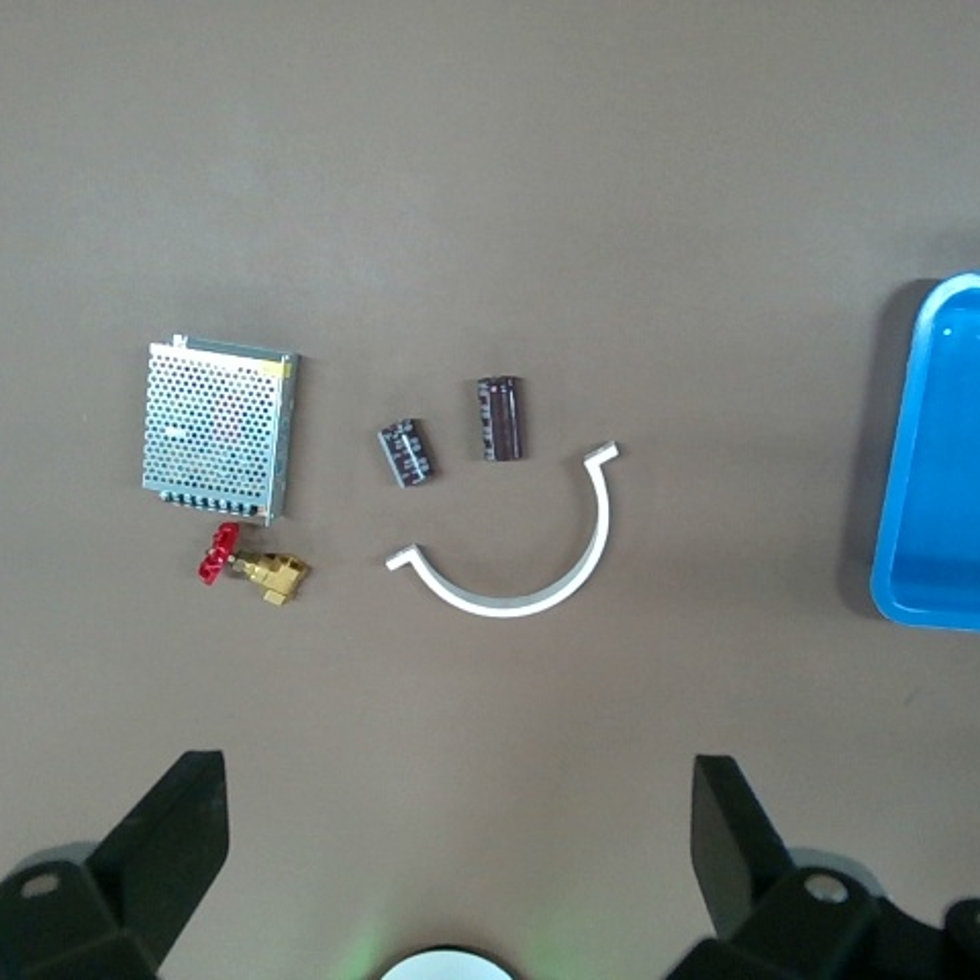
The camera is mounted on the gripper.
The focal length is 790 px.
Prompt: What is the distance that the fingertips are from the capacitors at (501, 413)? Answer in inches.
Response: About 17.6 in straight-line.

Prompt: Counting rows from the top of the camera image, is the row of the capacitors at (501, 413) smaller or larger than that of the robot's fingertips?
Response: The row number is smaller for the capacitors at (501, 413).

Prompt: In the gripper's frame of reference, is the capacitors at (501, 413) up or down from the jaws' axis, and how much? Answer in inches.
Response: The gripper should go 3.5 in up.

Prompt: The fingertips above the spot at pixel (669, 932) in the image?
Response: Yes.

